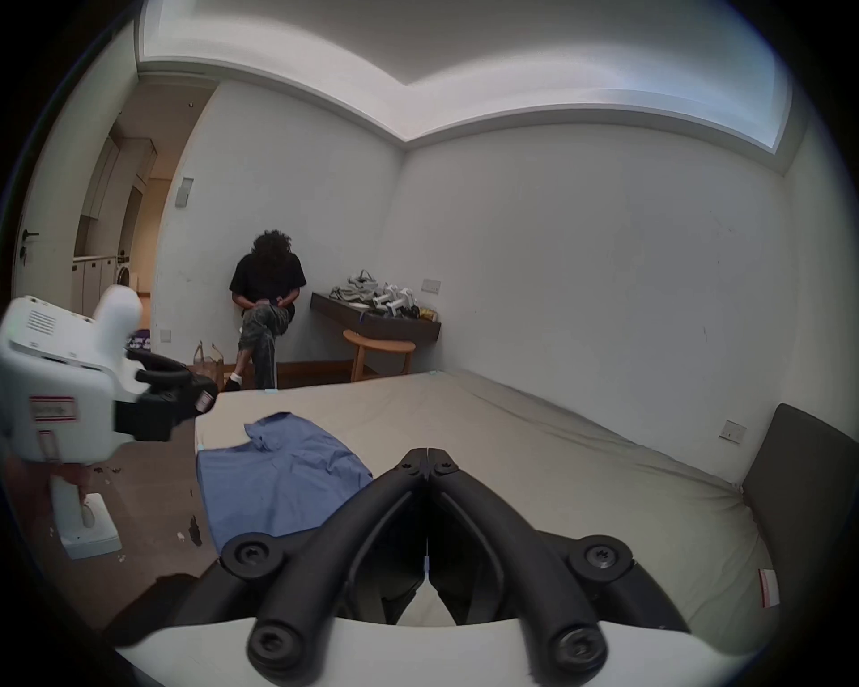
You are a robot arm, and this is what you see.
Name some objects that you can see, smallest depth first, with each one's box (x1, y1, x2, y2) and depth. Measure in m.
blue shirt: [197, 412, 372, 554]; 0.480 m
wooden stool: [343, 330, 416, 382]; 1.333 m
dark wooden desk: [310, 292, 440, 344]; 1.440 m

